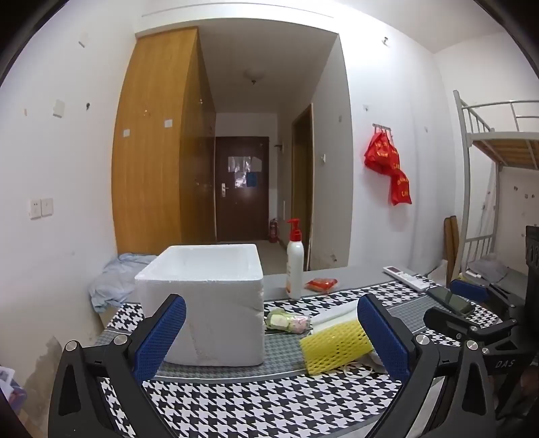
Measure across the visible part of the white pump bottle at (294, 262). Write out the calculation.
Physical size ≈ 20.1 cm
Edge pixels: (294, 299), (295, 218)
Apparent size = √((295 − 294)² + (299 − 218)²) = 81 px
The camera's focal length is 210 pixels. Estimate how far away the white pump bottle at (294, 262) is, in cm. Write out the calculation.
Depth = focal length × physical size / apparent size = 210 × 20.1 / 81 = 52.1 cm
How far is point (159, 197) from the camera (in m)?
1.329
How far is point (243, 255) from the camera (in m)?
0.399
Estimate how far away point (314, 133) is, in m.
2.098
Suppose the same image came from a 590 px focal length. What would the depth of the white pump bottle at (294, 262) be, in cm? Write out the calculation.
Depth = focal length × physical size / apparent size = 590 × 20.1 / 81 = 146.4 cm
